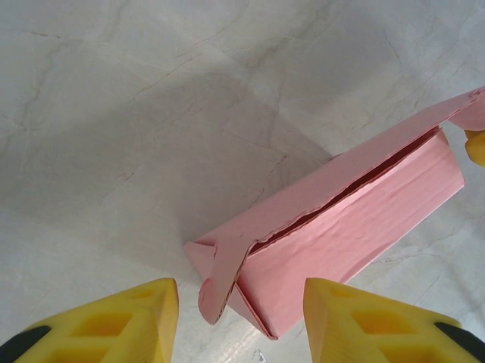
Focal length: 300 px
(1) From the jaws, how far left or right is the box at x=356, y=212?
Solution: 0.055 m to the right
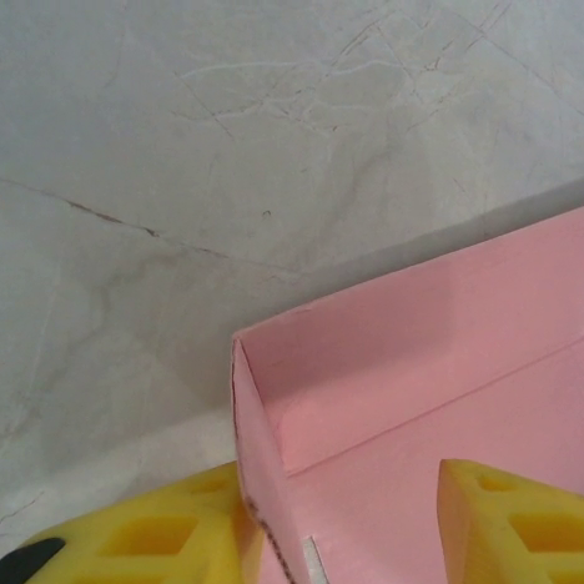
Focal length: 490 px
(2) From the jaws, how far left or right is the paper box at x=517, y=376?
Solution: 0.047 m to the right
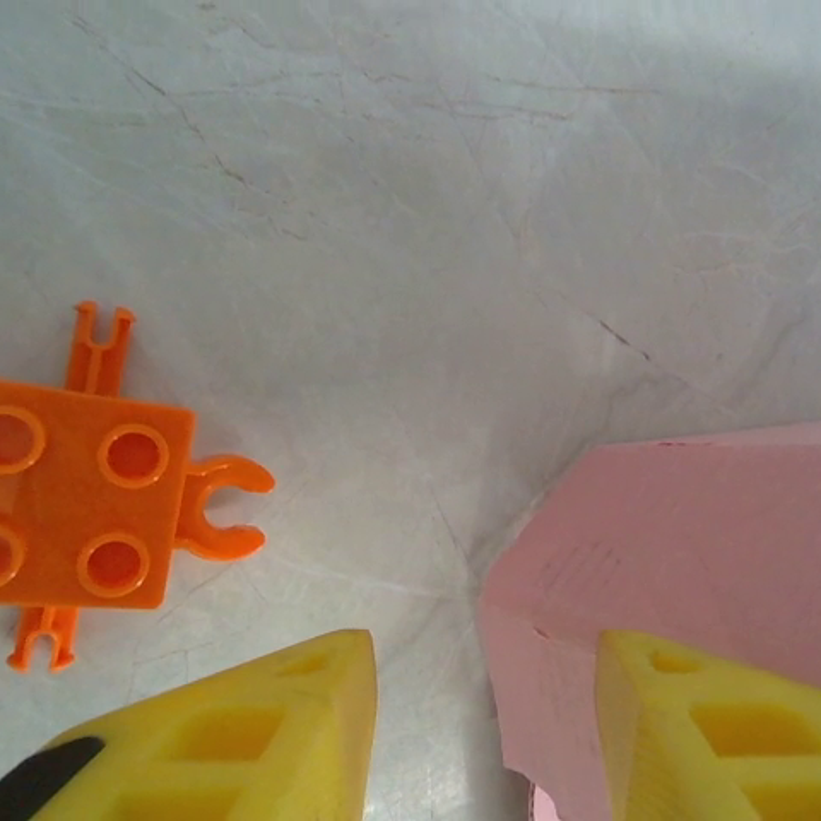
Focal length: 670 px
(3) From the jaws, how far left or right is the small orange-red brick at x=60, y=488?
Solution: 0.061 m to the left
